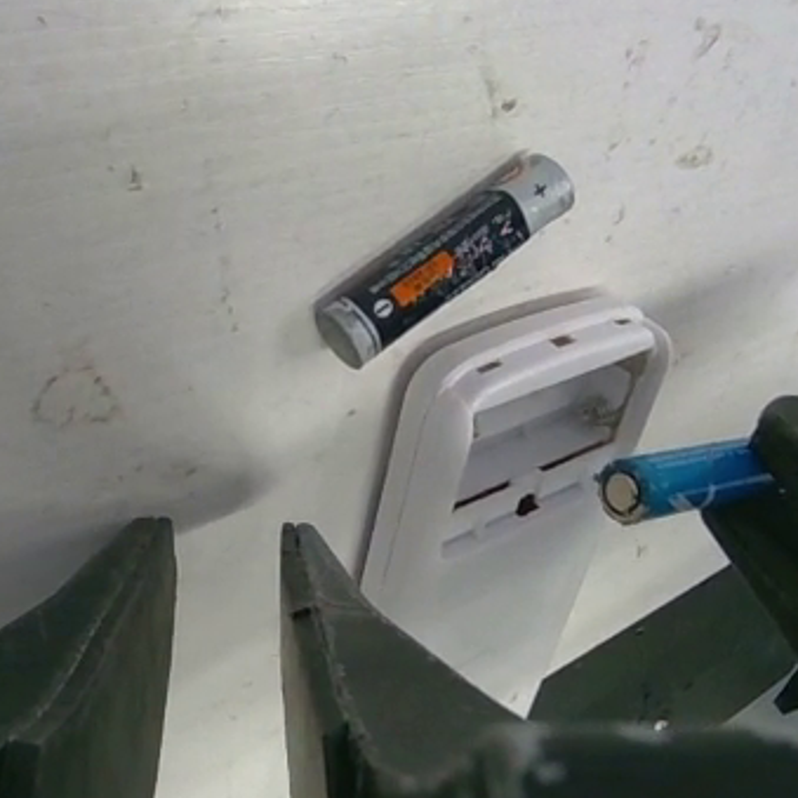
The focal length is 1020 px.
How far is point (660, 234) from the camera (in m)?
0.19
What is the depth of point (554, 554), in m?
0.20
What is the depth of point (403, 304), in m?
0.14
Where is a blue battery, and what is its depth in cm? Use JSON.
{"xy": [669, 481], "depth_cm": 15.7}
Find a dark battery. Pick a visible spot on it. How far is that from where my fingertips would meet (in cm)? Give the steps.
Where the fingertips would meet: at (222, 538), depth ≈ 14.9 cm
Dark battery: at (453, 250), depth ≈ 14.3 cm
Ahead = object depth - fingertip depth = 14.3 - 14.9 = -0.6 cm
Right of the fingertips ≈ 3.2 cm
Down from the fingertips ≈ -4.1 cm
Distance = √(ahead² + right² + down²) = √((-0.6)² + 3.2² + (-4.1)²) = 5.2 cm
